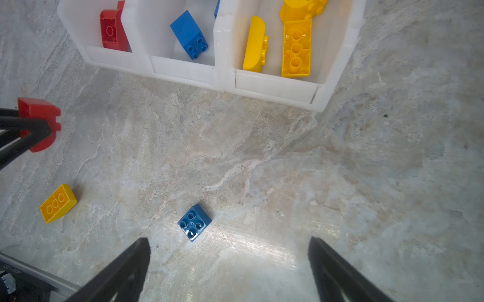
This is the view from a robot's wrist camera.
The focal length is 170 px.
Q: Which sideways nudge to the yellow lego at (61, 201) is the risky one with the blue brick at (185, 28) nearby, left or right from the camera's view?
A) right B) left
A: A
Q: Which half of the picture (right or left) would you mask so that the yellow lego at (61, 201) disappears?
A) left B) right
A: A
Q: A graduated filter darkens the photo progressively toward its bottom edge. Which of the yellow lego at (61, 201) or the blue brick at (185, 28) gets darkened more?
A) the blue brick B) the yellow lego
A: B
Q: If this photo were flipped horizontally, would the blue brick at (185, 28) appear on the right or left side of the gripper?
A) right B) left
A: A
Q: If this photo were turned upside down, which would then appear higher in it: the blue brick at (185, 28) or the yellow lego at (61, 201)?
A) the blue brick B) the yellow lego
A: B
